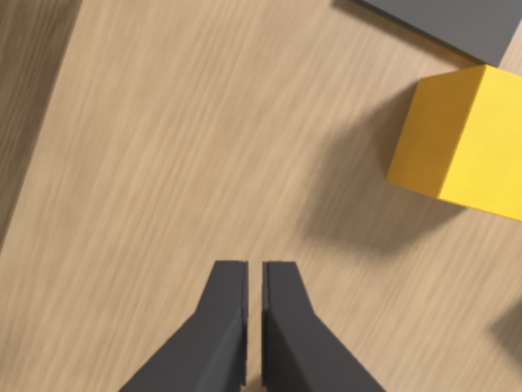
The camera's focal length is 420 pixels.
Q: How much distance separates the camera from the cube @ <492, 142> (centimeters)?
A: 19.0 cm.
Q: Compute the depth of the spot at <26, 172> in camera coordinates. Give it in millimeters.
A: 227 mm.
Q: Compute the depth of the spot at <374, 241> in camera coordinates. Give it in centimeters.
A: 25.7 cm.
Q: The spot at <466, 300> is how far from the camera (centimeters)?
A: 27.1 cm.
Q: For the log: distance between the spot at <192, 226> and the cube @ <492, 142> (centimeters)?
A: 15.8 cm.
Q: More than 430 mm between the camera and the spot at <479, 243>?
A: No.
